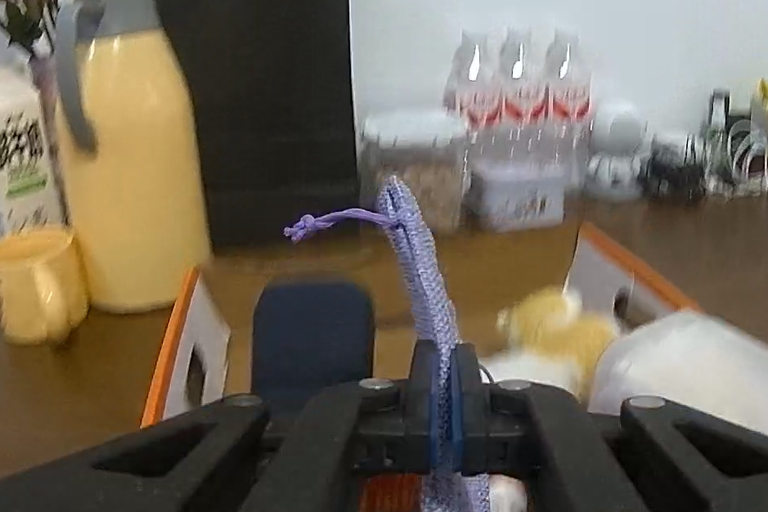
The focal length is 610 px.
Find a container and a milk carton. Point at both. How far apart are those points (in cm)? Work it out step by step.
Container: pixel (419, 148), depth ≈ 65.7 cm
Milk carton: pixel (6, 122), depth ≈ 49.8 cm
Difference in the image plane ≈ 41.6 cm
Depth difference = 65.7 - 49.8 = 15.9 cm
Distance = √(difference in the image plane² + depth difference²) = √(41.6² + 15.9²) = 44.5 cm
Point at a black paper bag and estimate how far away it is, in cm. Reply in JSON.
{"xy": [256, 29], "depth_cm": 60.4}
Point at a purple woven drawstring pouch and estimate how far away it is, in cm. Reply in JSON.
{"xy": [451, 498], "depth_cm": 11.5}
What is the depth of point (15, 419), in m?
0.343
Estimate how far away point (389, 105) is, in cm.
77.2
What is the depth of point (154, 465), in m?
0.075
